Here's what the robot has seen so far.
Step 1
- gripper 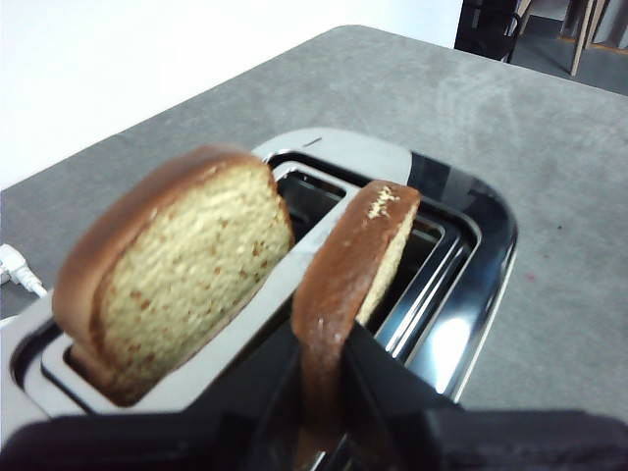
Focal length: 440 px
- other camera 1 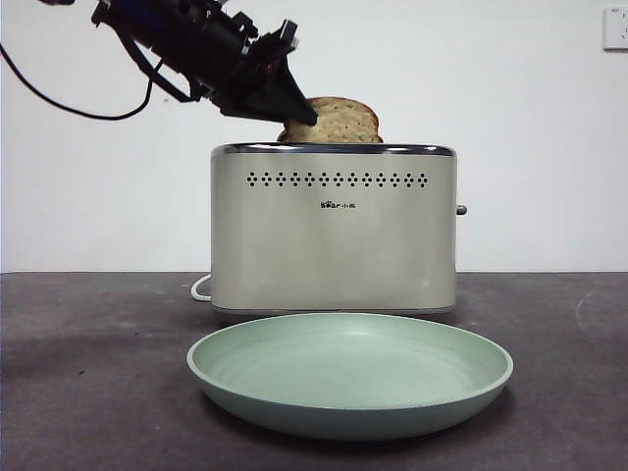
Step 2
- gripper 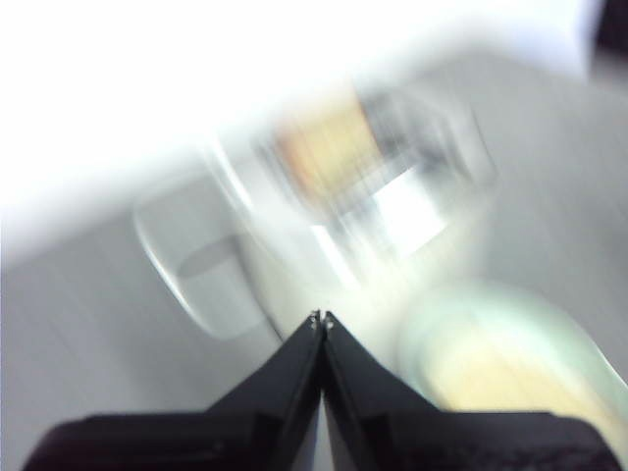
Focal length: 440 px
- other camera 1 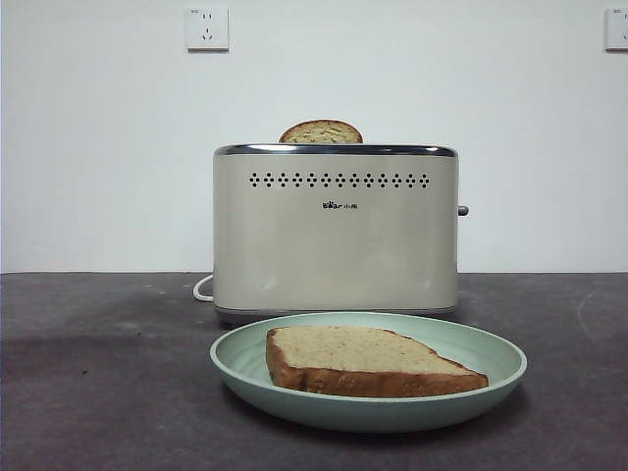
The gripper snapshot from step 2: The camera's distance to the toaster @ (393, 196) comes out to 391mm.
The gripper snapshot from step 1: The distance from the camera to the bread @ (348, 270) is 108mm.
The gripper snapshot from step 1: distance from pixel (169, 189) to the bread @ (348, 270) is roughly 83mm
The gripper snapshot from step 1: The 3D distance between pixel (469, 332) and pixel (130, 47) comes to 578mm.
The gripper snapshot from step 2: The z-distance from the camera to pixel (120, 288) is 582mm.
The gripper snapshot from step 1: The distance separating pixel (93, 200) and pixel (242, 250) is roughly 385mm.
